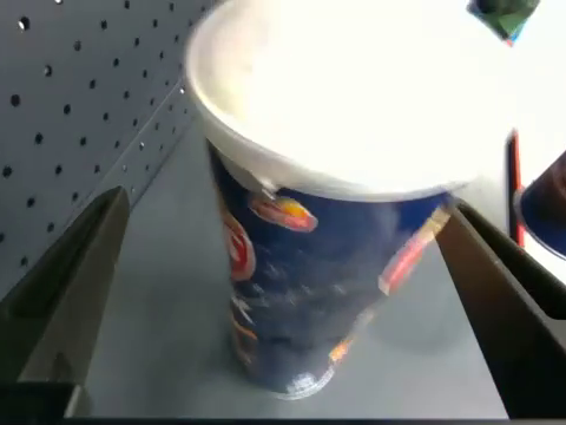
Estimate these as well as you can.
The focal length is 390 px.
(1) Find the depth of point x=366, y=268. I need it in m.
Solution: I'd estimate 0.099 m.
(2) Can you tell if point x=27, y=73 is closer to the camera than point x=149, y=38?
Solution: Yes
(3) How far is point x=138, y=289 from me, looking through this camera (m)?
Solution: Point x=138, y=289 sits about 0.259 m away.
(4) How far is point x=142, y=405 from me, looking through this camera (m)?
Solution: The camera is 0.220 m from point x=142, y=405.
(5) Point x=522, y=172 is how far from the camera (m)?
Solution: I'd estimate 0.342 m.
